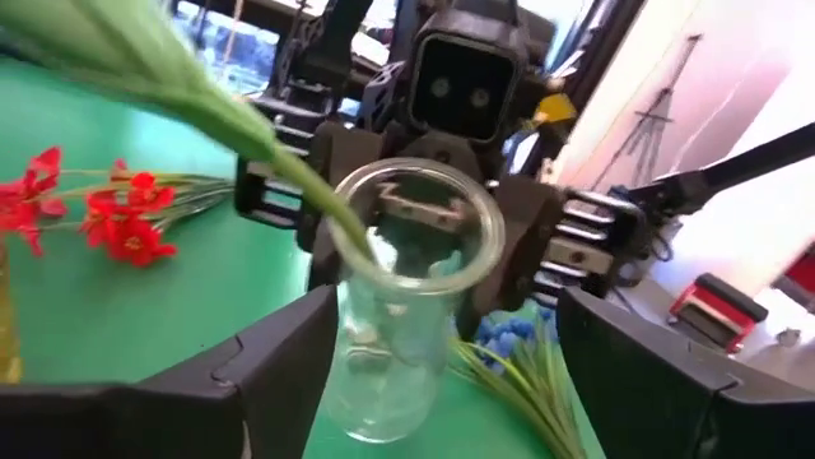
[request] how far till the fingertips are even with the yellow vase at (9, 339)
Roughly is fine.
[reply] About 7 centimetres.
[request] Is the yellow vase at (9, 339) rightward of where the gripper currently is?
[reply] No.
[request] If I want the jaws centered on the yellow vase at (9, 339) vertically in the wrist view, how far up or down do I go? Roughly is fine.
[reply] Down by 6 centimetres.
